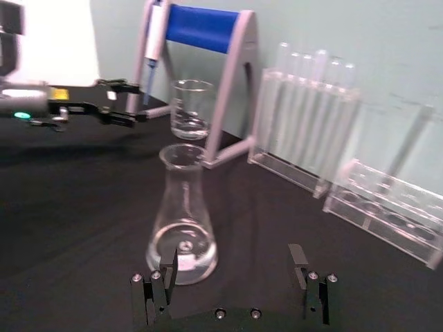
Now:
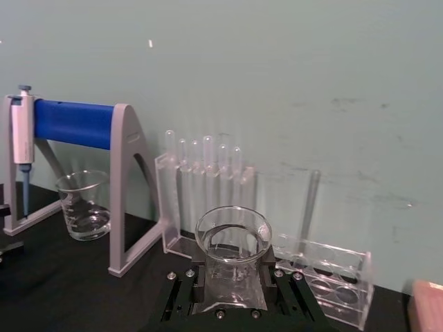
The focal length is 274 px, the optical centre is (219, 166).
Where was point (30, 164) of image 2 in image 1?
[155, 62]
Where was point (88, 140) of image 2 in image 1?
[209, 44]
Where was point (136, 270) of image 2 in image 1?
[223, 168]
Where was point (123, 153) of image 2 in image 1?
[238, 58]
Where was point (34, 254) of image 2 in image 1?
[145, 138]
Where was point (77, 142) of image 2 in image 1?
[199, 45]
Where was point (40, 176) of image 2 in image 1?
[153, 86]
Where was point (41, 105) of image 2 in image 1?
[175, 9]
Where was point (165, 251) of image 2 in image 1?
[249, 161]
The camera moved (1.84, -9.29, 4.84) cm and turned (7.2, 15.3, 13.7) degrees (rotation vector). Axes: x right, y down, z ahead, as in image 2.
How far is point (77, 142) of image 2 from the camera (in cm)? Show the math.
Same point in image 1: (199, 45)
Lens distortion: small
Corrected for the turn = (199, 45) rotated by (-7.2, -15.3, -13.7) degrees = (100, 94)
Disparity in y = 94 - 142 = -48 px
Pixels from centre = 94 - 166 = -72 px
Depth = (focal length × move down - pixels from centre × move ahead) / disparity = (274 × (-9.29) - (-72) × 4.84) / (-48) = (-2545.46 - (-348.48)) / (-48) = -2196.98 / (-48) = 45.8 cm
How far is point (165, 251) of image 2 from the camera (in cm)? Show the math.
Same point in image 1: (249, 161)
Lens distortion: small
Corrected for the turn = (249, 161) rotated by (-7.2, -15.3, -13.7) degrees = (178, 197)
Disparity in y = 197 - 251 = -54 px
Pixels from centre = 197 - 166 = 31 px
Depth = (focal length × move down - pixels from centre × move ahead) / disparity = (274 × (-9.29) - 31 × 4.84) / (-54) = (-2545.46 - 150.04) / (-54) = -2695.5 / (-54) = 49.9 cm
